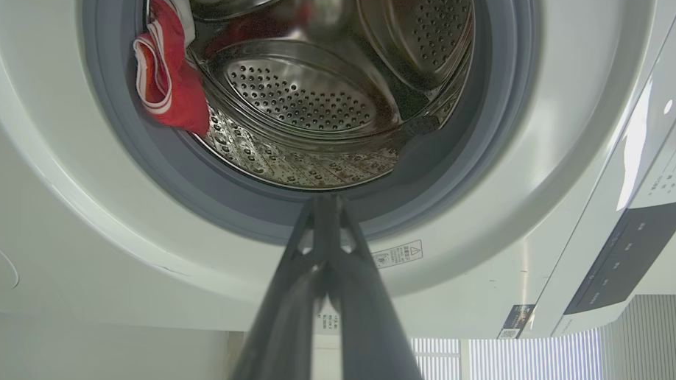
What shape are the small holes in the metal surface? Round
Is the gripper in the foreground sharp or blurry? The gripper looks blurry, especially in the part nearest the camera.
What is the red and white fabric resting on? The grey rim of a washing machine's opening
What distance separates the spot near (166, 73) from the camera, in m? 0.330
